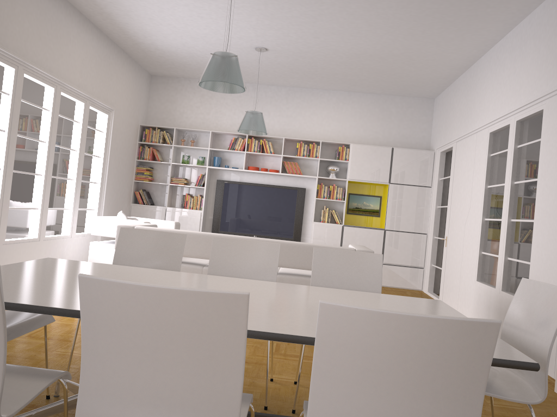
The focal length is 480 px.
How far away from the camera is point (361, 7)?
5366 millimetres

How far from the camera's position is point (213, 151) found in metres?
9.02

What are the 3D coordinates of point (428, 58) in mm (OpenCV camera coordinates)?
(2117, -1974, 6813)

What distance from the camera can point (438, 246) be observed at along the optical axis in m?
8.24

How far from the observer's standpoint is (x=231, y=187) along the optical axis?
352 inches

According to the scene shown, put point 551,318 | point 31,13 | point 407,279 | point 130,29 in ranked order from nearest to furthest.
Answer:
point 551,318 → point 31,13 → point 130,29 → point 407,279

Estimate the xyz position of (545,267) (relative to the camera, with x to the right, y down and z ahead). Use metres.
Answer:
(2.37, 0.62, 4.27)

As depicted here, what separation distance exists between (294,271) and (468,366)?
12.6 feet

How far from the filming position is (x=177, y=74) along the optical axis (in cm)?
902

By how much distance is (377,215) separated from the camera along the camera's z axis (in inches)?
348

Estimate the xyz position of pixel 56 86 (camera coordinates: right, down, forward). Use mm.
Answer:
(-2740, -1381, 5946)

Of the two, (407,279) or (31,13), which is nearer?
(31,13)

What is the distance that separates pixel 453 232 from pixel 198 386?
6.30 meters

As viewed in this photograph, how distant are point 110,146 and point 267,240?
3964mm

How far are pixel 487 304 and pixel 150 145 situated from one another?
21.0 feet

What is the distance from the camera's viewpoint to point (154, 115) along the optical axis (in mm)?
9227

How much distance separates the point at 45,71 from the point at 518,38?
541cm

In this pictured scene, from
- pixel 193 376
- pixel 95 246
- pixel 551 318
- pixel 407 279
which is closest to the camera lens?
pixel 193 376

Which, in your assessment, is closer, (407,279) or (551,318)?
(551,318)

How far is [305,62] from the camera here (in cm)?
751

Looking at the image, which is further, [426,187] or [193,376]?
[426,187]

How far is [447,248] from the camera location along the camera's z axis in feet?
23.8

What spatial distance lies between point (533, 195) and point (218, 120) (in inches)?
233
